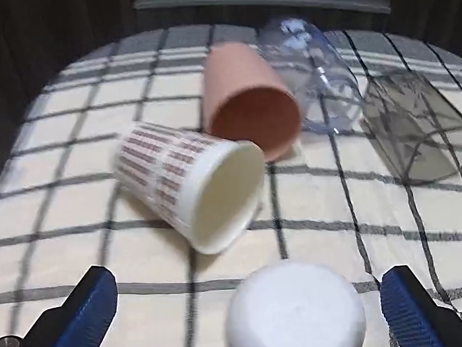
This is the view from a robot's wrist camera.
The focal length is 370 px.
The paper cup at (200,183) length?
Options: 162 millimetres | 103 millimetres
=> 103 millimetres
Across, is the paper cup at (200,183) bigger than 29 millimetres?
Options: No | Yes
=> Yes
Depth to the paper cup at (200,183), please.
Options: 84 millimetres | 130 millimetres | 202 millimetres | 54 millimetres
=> 202 millimetres
